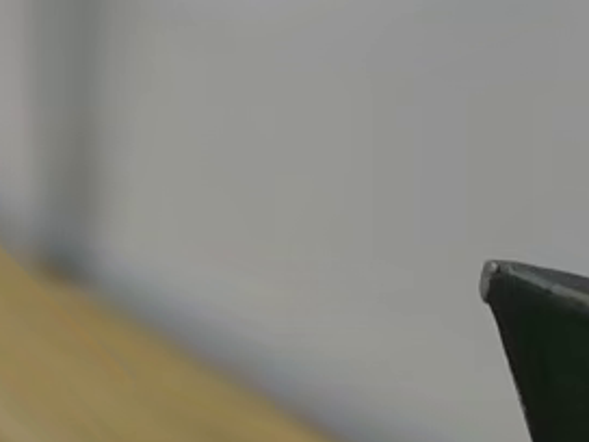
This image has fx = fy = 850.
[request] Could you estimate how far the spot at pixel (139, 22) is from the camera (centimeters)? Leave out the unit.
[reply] 22.9
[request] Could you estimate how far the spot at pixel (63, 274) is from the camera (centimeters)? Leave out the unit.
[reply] 29.2
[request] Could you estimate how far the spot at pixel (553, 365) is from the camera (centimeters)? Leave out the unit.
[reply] 9.4
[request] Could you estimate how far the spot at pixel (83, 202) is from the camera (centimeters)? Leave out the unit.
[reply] 28.1
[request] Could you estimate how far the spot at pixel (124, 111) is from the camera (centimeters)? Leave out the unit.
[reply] 25.1
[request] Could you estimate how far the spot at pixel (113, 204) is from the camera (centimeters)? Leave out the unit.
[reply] 27.5
